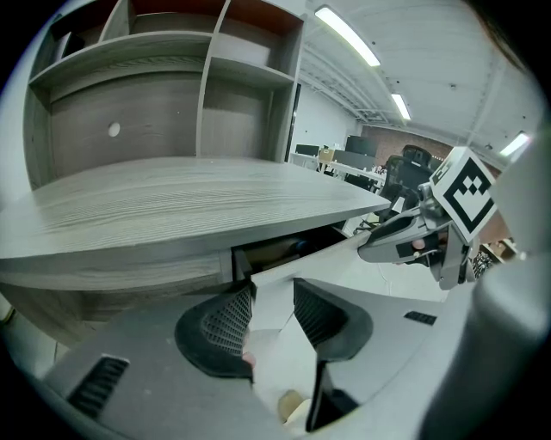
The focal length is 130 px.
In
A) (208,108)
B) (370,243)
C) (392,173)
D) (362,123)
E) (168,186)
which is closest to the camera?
(168,186)

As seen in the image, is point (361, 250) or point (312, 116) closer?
point (361, 250)

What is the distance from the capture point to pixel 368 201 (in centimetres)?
16.3

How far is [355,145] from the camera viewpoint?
186.8cm

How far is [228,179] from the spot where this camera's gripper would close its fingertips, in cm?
11.8

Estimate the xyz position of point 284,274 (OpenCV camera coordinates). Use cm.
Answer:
(0.8, 4.6, 9.8)

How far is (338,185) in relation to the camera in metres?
0.23

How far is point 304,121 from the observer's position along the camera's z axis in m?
2.92

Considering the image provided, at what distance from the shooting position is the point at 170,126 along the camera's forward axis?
0.28 m

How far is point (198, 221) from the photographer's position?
0.06m

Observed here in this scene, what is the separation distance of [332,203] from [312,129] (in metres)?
4.00

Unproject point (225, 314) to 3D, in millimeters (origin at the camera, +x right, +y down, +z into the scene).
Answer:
(-28, 56, 61)

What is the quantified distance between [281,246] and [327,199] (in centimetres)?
12.6

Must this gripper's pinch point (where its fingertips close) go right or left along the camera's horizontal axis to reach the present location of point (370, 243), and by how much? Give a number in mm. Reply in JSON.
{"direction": "right", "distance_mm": 110}

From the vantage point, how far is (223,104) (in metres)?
0.33

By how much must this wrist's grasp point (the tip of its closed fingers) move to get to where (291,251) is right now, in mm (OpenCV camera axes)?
(22, 7, 113)

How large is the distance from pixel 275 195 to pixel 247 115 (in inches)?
17.32

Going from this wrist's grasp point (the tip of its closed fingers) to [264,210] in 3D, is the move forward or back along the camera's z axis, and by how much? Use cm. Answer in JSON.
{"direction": "back", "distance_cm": 2.5}

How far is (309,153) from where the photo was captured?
8.895ft

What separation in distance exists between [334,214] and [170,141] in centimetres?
48.5

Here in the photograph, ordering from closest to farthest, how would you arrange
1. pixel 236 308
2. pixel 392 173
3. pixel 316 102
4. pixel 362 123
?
pixel 236 308
pixel 392 173
pixel 316 102
pixel 362 123

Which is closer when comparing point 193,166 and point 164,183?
point 164,183

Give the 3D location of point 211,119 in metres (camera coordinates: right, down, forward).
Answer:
(-0.203, -0.318, 0.333)

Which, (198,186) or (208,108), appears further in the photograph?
(208,108)

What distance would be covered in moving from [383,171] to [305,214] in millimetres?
2321

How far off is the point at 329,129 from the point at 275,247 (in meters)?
4.46

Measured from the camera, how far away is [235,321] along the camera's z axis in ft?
0.23
